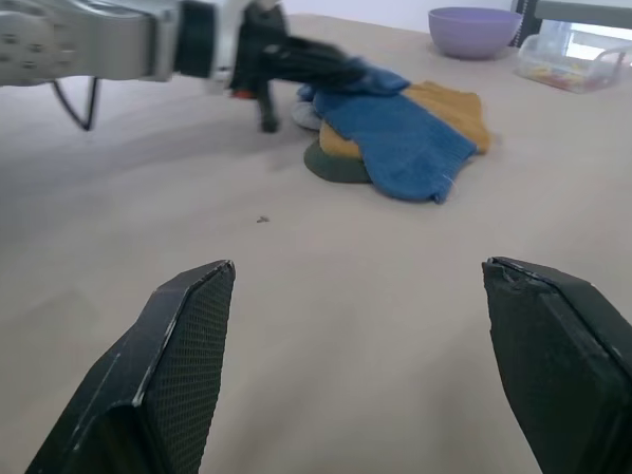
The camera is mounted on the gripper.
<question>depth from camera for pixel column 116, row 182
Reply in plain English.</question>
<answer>Relative to the camera, pixel column 116, row 182 sits at a depth of 30.2 centimeters.</answer>
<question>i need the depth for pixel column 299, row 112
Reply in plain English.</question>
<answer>Seen from the camera, pixel column 299, row 112 lies at a depth of 38.2 centimeters.</answer>
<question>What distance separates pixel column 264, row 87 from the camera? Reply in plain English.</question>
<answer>The distance from the camera to pixel column 264, row 87 is 31.3 centimeters.</answer>
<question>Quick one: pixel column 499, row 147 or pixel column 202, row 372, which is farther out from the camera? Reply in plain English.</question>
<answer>Between pixel column 202, row 372 and pixel column 499, row 147, the object deeper in the scene is pixel column 499, row 147.</answer>
